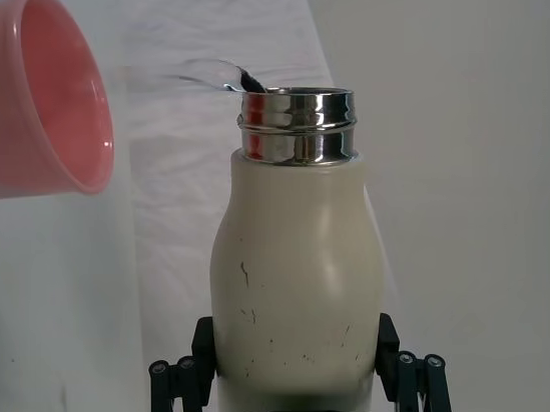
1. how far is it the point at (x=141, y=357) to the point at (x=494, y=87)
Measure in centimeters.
82.0
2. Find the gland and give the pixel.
not found
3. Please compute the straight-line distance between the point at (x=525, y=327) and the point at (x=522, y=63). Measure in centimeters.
52.3
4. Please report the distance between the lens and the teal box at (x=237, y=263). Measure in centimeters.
not found
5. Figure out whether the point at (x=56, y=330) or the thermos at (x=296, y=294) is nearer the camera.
thermos at (x=296, y=294)
